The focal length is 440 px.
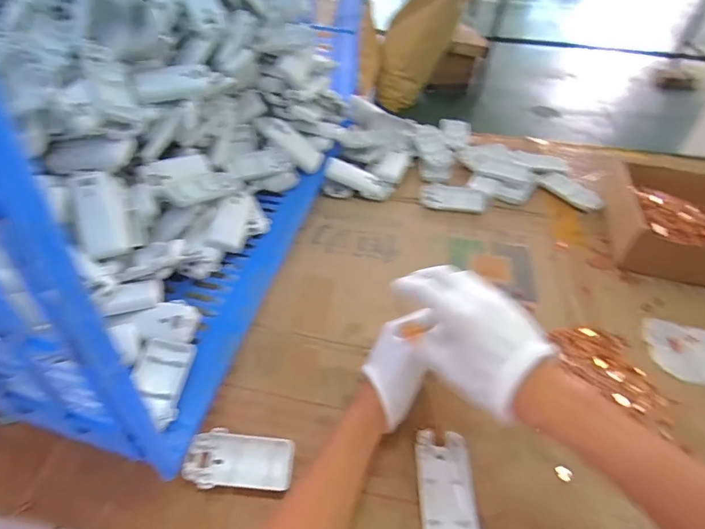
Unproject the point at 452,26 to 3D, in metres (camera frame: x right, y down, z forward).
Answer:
(0.431, -1.030, 1.945)

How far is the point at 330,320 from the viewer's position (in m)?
0.53

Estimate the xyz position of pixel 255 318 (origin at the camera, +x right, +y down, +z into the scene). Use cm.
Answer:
(-11.4, 6.4, 51.6)

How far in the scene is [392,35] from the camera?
6.591 ft

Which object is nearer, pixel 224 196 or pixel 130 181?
pixel 130 181

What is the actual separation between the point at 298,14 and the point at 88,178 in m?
0.42

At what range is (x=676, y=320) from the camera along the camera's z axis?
1.861ft

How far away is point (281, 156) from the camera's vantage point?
2.099 feet

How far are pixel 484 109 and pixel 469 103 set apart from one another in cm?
7.8

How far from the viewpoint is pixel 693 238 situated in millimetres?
602

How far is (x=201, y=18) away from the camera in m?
0.57

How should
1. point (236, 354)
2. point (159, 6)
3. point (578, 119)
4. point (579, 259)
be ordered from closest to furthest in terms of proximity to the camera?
point (236, 354), point (159, 6), point (579, 259), point (578, 119)

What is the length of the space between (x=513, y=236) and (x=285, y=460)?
17.18 inches

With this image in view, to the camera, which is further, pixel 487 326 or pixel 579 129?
pixel 579 129

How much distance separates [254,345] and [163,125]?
11.60 inches

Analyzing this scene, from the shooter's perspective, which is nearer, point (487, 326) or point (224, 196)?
point (487, 326)

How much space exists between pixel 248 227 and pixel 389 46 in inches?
67.94

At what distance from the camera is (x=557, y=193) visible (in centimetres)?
70.0

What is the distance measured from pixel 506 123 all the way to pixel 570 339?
1840 mm

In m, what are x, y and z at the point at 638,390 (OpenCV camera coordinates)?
(0.302, 0.133, 0.486)

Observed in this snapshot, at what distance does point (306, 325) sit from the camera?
20.55 inches

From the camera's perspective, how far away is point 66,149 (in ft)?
1.57

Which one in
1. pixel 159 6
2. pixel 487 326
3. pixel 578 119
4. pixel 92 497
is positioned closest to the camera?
pixel 487 326
